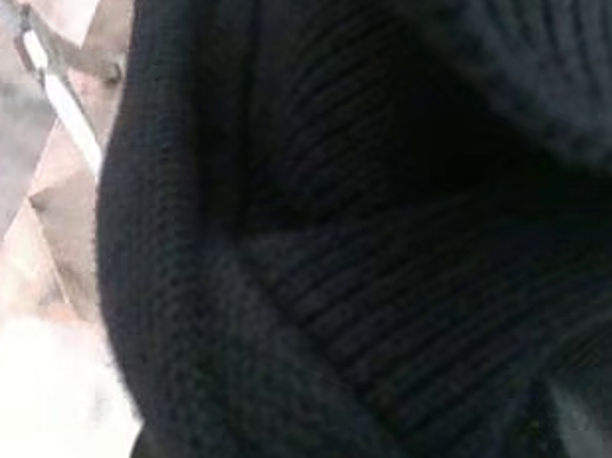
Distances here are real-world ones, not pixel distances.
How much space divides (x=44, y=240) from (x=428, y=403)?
92.1cm

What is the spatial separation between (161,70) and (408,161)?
0.02 meters

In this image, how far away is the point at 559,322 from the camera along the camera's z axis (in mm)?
61

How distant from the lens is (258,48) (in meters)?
0.07

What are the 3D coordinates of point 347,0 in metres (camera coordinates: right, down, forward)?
(0.004, -0.020, 0.068)

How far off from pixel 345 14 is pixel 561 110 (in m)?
0.02

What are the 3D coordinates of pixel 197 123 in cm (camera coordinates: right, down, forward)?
(-0.9, -0.9, 6.6)

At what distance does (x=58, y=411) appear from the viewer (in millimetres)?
829

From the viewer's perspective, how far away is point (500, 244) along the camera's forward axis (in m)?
0.06

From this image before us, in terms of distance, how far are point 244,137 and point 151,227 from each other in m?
0.01

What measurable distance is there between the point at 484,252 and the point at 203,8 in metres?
0.03

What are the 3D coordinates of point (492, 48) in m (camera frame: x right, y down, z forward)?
(0.015, -0.015, 0.065)

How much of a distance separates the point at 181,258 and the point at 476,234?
22 millimetres

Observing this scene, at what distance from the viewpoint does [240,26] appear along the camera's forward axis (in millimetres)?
67

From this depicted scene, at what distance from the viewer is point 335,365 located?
0.06 meters

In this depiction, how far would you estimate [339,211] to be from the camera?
61mm

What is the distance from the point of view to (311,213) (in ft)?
0.20

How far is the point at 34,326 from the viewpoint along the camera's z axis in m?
0.87
